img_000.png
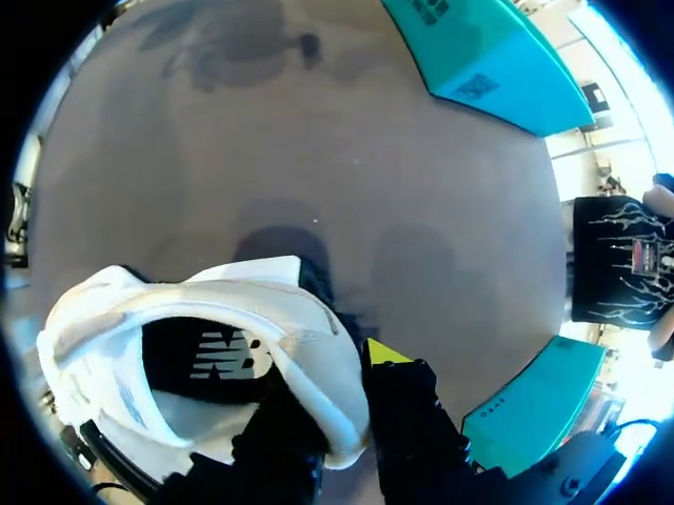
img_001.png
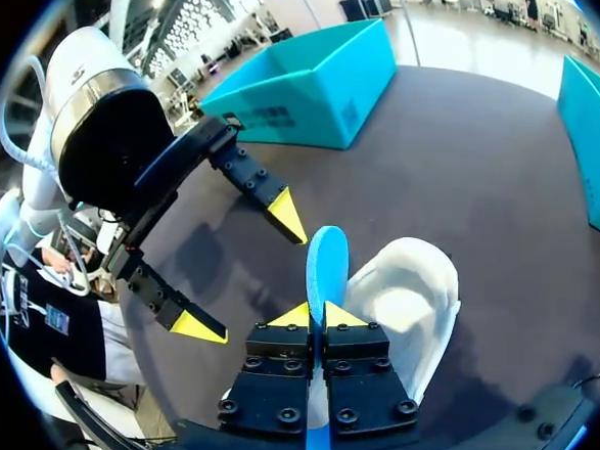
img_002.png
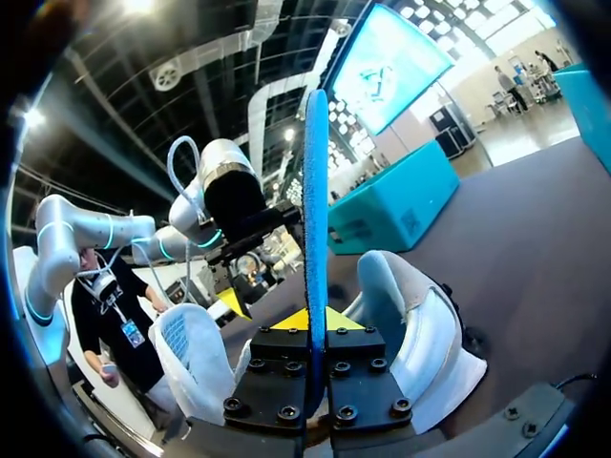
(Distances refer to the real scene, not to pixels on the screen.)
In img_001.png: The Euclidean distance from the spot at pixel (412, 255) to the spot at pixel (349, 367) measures 6.9 centimetres.
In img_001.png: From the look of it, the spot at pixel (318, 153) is 34.4 centimetres from the camera.
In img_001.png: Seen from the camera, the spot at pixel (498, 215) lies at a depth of 16.7 centimetres.
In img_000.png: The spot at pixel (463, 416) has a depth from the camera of 22.0 centimetres.
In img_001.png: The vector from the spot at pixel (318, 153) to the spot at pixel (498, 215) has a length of 28.4 centimetres.
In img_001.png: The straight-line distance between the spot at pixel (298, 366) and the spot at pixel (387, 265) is 7.6 centimetres.
